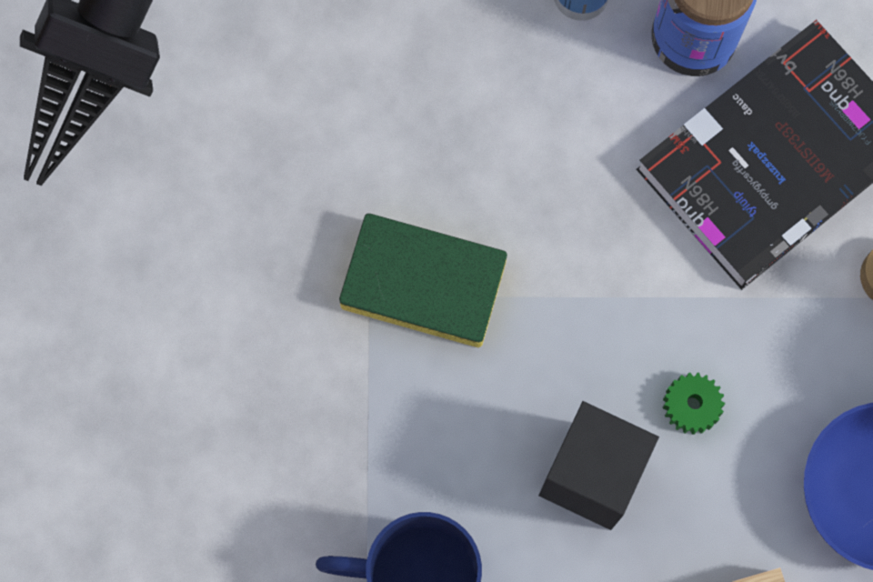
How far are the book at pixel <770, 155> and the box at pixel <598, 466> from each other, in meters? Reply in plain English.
The actual distance between the book at pixel <770, 155> and the box at pixel <598, 466> is close to 0.29 m.
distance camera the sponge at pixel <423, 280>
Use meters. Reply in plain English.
The camera is separated from the sponge at pixel <423, 280> by 1.43 m.
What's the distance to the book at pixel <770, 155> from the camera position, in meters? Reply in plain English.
The picture puts the book at pixel <770, 155> at a depth of 1.45 m.
